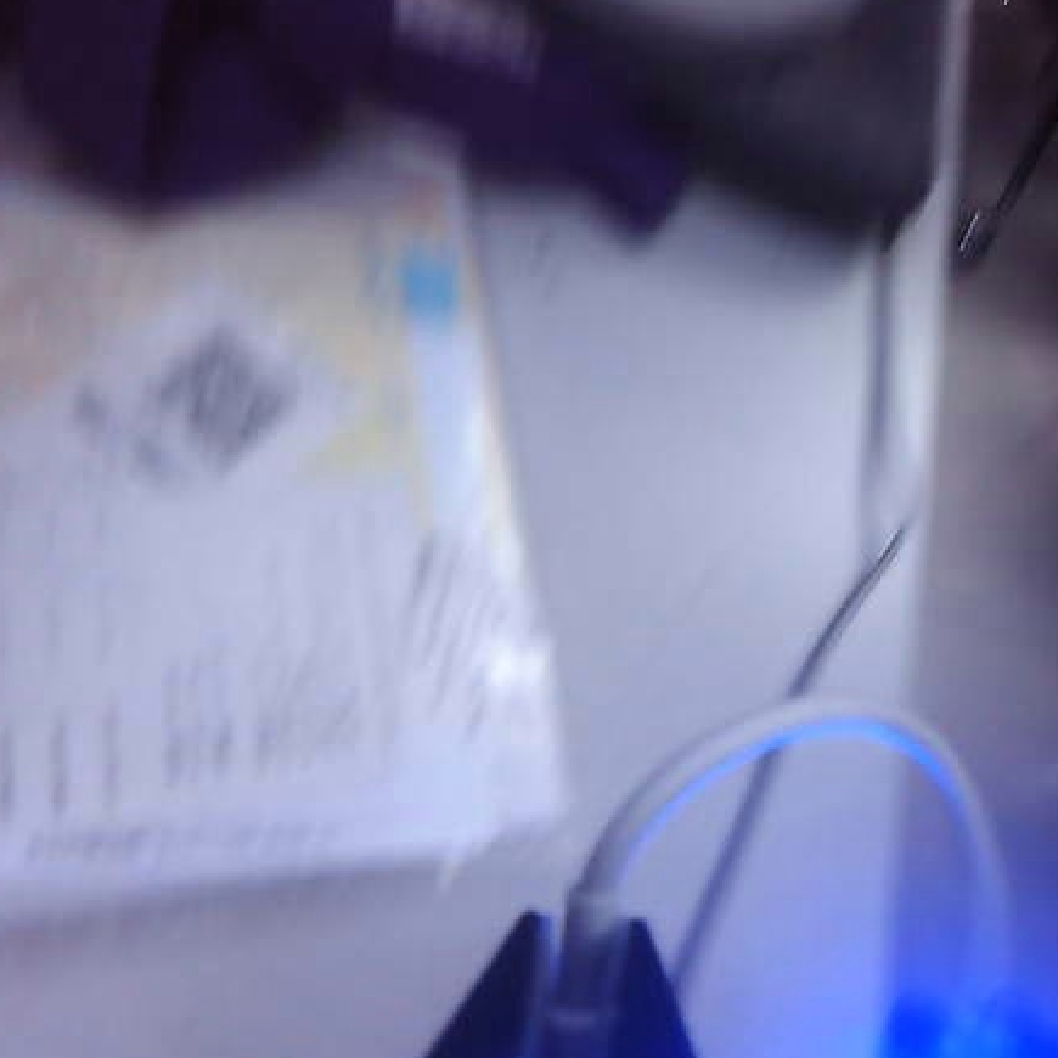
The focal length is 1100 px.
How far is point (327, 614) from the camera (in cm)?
28.5
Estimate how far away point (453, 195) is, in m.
0.361
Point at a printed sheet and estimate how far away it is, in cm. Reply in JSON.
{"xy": [205, 614], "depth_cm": 27.3}
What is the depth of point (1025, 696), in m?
1.220
